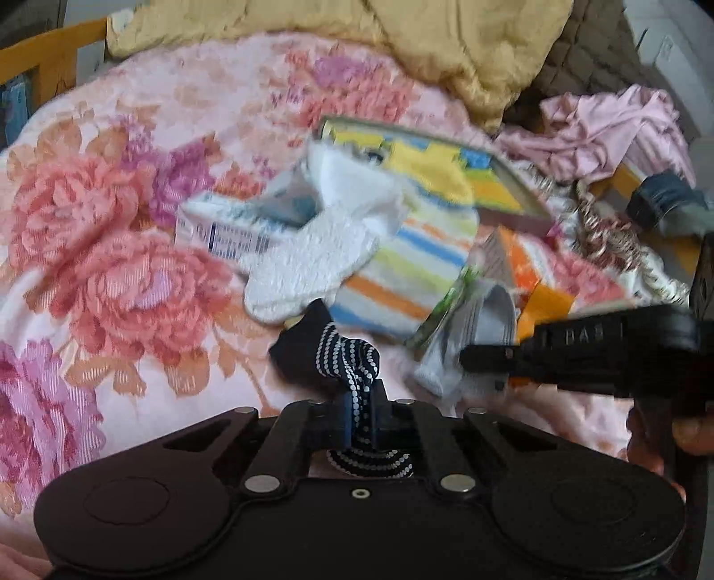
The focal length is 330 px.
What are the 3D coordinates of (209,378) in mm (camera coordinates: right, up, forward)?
(-93, -44, 187)

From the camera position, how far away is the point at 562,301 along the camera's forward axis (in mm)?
270

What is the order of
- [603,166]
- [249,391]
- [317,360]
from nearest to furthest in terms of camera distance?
[317,360]
[249,391]
[603,166]

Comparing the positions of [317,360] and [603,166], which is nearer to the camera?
[317,360]

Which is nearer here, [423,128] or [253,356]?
[253,356]

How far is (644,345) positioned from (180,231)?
0.328 meters

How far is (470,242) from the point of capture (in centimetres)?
25.8

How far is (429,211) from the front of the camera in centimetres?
27.2

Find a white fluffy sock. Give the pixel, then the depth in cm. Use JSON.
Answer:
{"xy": [312, 263], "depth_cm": 22.0}

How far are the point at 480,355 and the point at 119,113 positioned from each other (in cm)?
41.9

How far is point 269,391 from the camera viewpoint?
19.0cm

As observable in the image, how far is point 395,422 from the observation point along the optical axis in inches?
4.03

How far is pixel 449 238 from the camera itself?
253 millimetres

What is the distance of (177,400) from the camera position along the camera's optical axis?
163mm

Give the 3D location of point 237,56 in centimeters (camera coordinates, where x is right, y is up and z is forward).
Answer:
(-25.5, 51.6, 50.8)

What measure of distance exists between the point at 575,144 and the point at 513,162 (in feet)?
0.510

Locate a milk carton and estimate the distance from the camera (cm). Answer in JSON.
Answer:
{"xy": [218, 232], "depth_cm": 25.8}

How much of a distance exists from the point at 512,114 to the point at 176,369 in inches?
39.17

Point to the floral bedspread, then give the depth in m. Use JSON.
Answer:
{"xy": [112, 277], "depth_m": 0.189}

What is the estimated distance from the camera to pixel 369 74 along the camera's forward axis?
0.624 m
